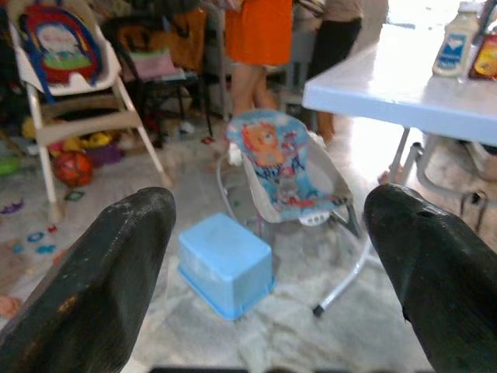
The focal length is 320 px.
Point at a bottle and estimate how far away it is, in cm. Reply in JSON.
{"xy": [461, 30], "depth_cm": 61.6}
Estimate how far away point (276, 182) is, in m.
1.307
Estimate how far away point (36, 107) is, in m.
1.289
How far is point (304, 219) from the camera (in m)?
1.098
